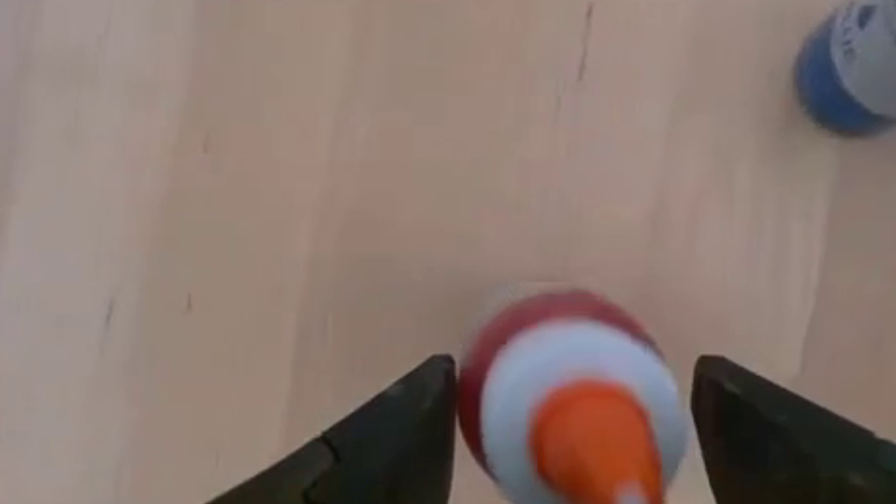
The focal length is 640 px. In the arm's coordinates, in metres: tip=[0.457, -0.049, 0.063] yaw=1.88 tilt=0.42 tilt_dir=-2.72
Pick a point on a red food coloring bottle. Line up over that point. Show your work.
Red food coloring bottle: pixel (569, 417)
Going straight down, the gripper lands at: (565, 394)
Error right in the picture ≈ -0.001 m
Error up in the picture ≈ 0.000 m
Picture right, in the arm's axes = (cos(yaw), sin(yaw)) = (cos(1.88), sin(1.88)) = (-0.304, 0.953)
Picture up, in the arm's axes = (-sin(yaw), cos(yaw)) = (-0.953, -0.304)
Move = error right · picture right + error up · picture up = -0.001 · (-0.304, 0.953) + 0.000 · (-0.953, -0.304) = (0.000, -0.001) m
Target = tip + move = (0.457, -0.049) + (0.000, -0.001) = (0.457, -0.050) m
Length of the move = √(0.000² + (-0.001)²) = 0.001 m
Lined up before the move (within 0.02 m)? 0.001 < 0.02, so yes
